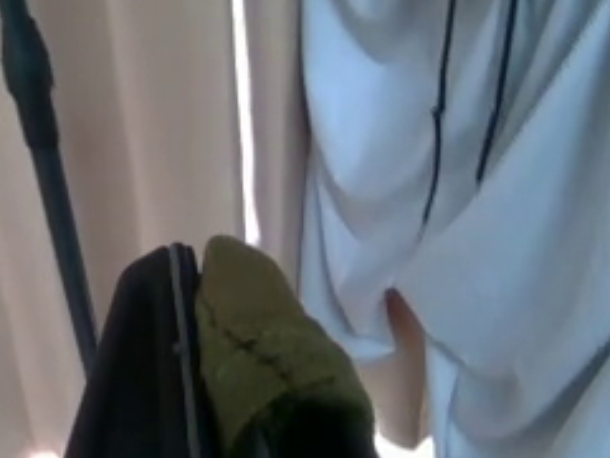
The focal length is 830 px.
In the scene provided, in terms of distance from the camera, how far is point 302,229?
912mm

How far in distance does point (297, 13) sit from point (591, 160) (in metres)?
0.327

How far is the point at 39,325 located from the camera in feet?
3.112

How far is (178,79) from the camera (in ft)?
2.645

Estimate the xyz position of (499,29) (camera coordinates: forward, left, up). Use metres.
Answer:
(0.579, -0.119, 0.126)

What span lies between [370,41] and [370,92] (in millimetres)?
41

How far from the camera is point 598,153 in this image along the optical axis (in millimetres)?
562

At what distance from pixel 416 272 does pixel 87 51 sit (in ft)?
1.152

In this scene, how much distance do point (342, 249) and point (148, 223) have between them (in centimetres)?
21.2

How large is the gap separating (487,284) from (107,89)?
15.32 inches

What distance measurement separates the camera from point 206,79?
0.818 m

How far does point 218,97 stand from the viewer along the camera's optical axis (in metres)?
0.832

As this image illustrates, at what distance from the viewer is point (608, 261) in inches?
21.88

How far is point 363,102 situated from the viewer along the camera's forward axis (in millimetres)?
730

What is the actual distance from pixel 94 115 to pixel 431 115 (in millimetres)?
315

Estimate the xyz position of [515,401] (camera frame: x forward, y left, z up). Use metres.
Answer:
(0.678, -0.158, -0.135)

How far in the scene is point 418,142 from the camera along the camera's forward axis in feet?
2.250

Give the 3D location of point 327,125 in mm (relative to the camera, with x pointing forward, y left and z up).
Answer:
(758, -15, 90)
